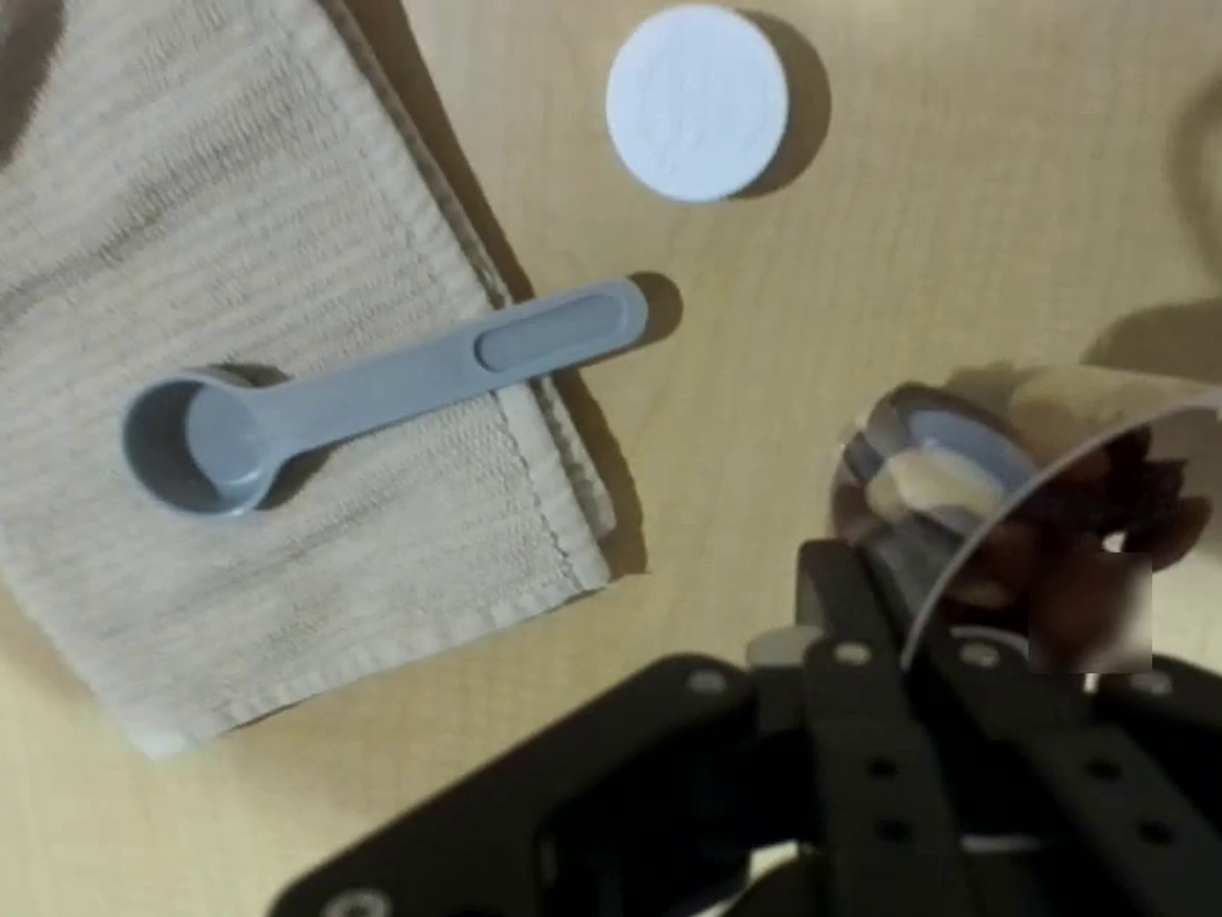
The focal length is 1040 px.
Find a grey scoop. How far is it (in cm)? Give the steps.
Pixel: (383, 392)
Endpoints: (127, 461), (592, 361)
Span in the image = √((592 − 127)² + (461 − 361)²) = 476 px
Real span ≈ 13.2 cm
Distance from the camera = focal length × real span / span in the image = 1040 × 13.2 / 476 = 28.8 cm
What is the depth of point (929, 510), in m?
0.160
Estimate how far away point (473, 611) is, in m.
0.310
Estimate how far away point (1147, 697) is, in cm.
11.8
